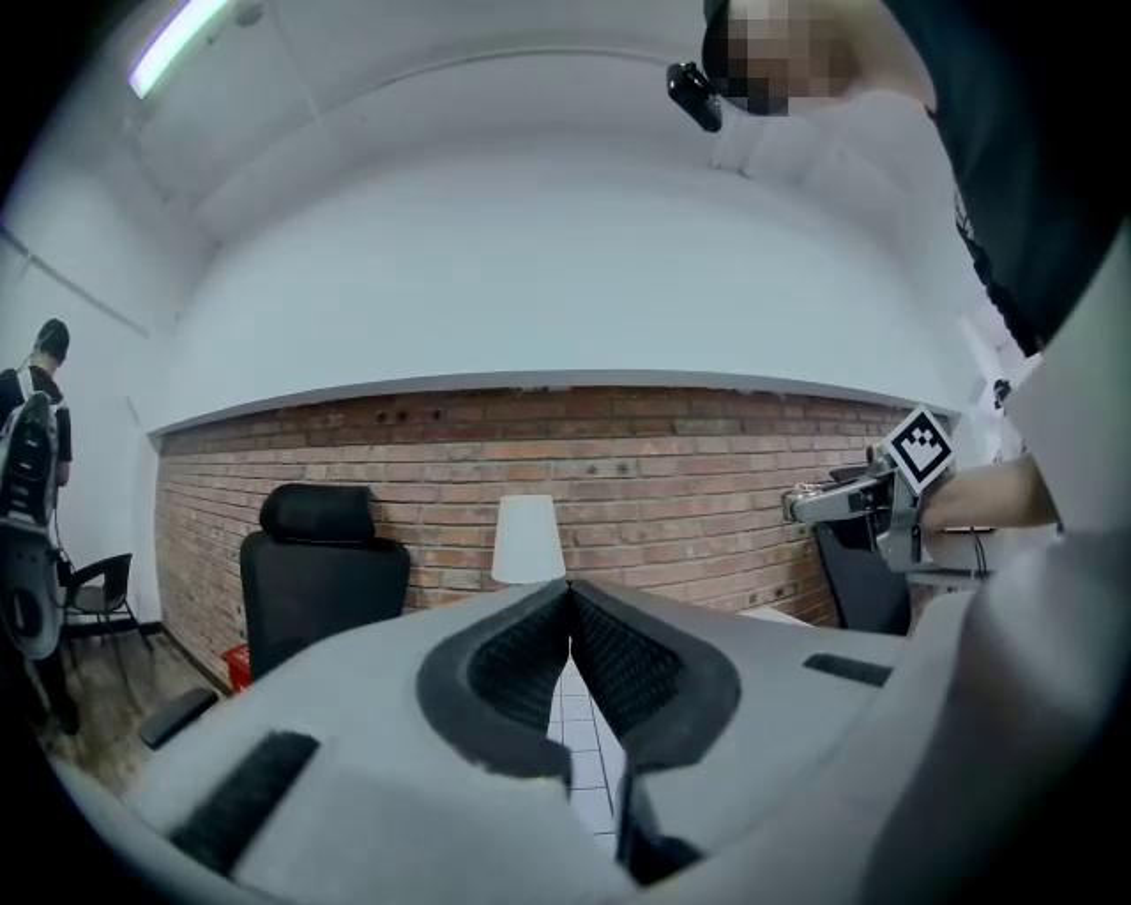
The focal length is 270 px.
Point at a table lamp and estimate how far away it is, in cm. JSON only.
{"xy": [527, 545], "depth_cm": 50.4}
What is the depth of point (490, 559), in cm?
66.8
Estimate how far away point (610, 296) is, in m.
0.679
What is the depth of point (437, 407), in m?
0.759
